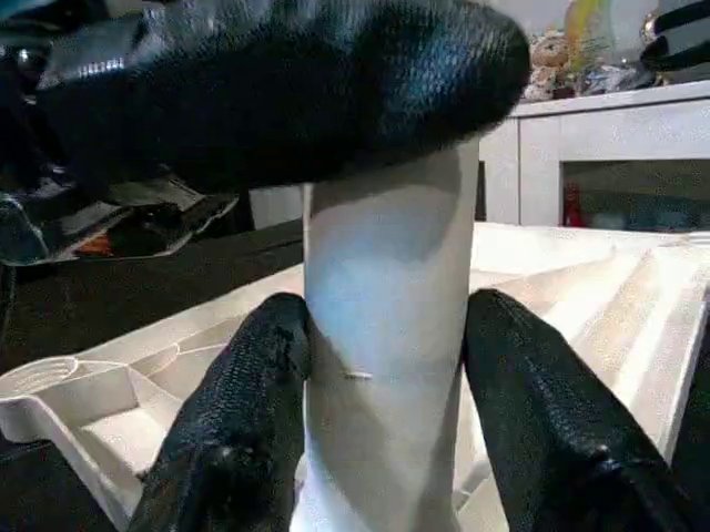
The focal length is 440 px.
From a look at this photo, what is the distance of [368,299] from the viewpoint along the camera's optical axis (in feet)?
0.295

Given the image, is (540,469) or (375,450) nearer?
(540,469)

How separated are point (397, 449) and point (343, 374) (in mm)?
21

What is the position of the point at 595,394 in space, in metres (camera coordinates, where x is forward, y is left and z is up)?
(0.070, -0.038, -0.020)

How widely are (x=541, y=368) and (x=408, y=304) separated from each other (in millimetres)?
28

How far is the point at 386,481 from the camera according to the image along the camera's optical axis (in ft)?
0.321

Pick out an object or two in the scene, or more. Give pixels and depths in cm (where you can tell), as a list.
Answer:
- ribbed tabletop (577, 310)
- leg (384, 333): 9.0 cm

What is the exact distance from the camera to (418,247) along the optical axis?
8.8 cm

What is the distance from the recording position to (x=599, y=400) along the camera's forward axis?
68mm

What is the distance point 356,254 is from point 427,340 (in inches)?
0.93

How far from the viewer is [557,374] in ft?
0.241

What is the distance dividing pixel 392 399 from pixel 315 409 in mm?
20

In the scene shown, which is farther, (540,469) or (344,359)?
(344,359)

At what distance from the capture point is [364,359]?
9.2cm

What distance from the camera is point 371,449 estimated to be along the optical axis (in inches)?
3.80

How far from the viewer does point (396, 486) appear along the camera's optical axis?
0.322ft

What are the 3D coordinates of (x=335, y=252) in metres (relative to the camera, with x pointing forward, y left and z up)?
(0.092, 0.005, 0.004)
